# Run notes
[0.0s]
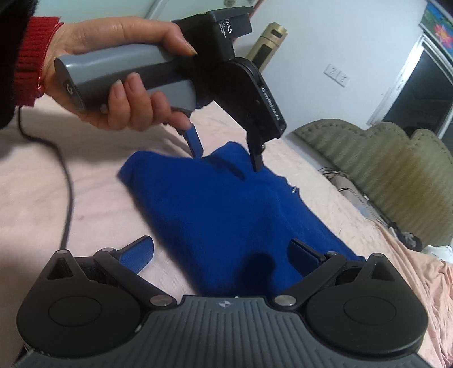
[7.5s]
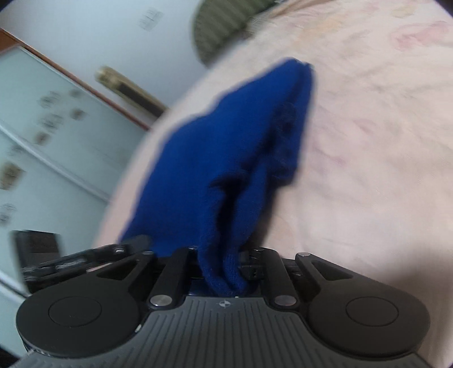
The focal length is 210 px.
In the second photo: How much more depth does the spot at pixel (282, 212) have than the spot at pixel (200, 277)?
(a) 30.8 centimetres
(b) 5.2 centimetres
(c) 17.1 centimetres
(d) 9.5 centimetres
(b)
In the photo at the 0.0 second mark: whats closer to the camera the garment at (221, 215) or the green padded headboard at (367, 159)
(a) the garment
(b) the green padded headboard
(a)
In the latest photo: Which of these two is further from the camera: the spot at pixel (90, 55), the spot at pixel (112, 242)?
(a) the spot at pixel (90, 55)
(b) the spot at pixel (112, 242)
(a)
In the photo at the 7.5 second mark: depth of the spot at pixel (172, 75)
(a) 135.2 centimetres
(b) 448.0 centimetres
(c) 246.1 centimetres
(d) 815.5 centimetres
(a)
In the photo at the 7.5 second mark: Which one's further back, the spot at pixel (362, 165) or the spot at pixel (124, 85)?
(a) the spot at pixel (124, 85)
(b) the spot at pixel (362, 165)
(a)
